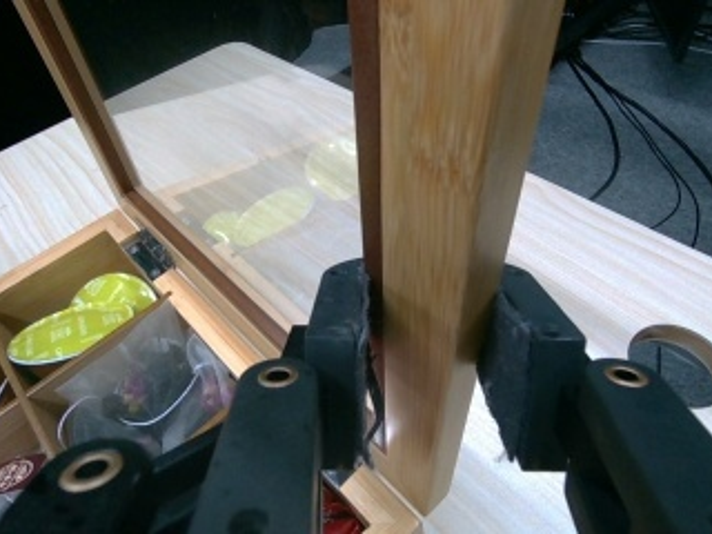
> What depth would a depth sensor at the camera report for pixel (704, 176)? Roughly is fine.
roughly 1184 millimetres
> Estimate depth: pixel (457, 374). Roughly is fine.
roughly 91 millimetres
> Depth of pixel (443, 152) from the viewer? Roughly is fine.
roughly 65 millimetres
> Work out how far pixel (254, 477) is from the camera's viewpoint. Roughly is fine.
roughly 53 millimetres
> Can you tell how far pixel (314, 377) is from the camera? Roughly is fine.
roughly 70 millimetres
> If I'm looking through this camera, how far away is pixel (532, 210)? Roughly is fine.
roughly 337 millimetres
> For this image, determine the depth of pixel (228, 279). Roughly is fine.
roughly 214 millimetres
